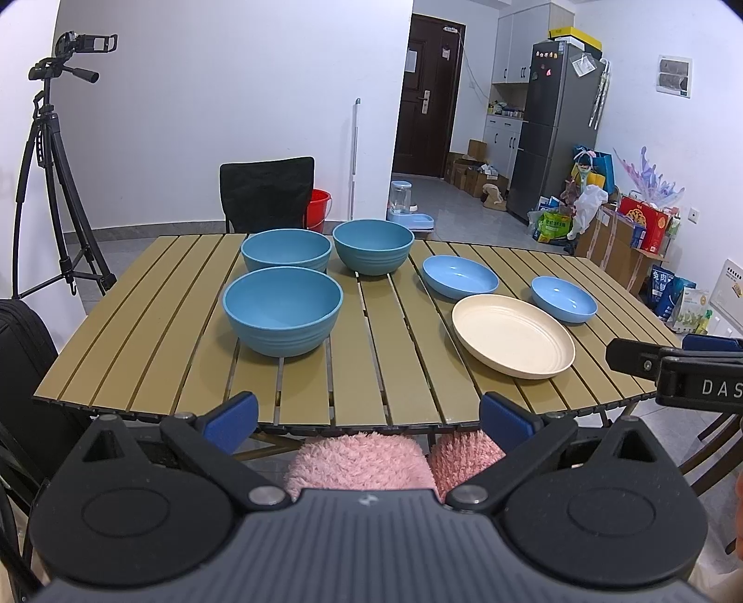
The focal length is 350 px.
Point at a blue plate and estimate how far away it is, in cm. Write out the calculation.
Position in the image: (478, 277)
Endpoints: (422, 267), (495, 289)
Size in the image = sqrt((495 - 422)^2 + (289 - 267)^2) = 76 px
Physical size ≈ 13.5 cm
Distance = focal length * physical size / size in the image = 350 * 13.5 / 76 = 62.2 cm
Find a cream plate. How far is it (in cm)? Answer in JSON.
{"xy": [504, 331], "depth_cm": 49.5}
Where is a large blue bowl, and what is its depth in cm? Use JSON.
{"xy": [282, 311], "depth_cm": 46.9}
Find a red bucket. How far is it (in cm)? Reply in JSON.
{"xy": [321, 202], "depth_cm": 172.4}
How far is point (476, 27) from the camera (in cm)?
304.9
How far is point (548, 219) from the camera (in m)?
2.38
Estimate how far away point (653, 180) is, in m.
1.74
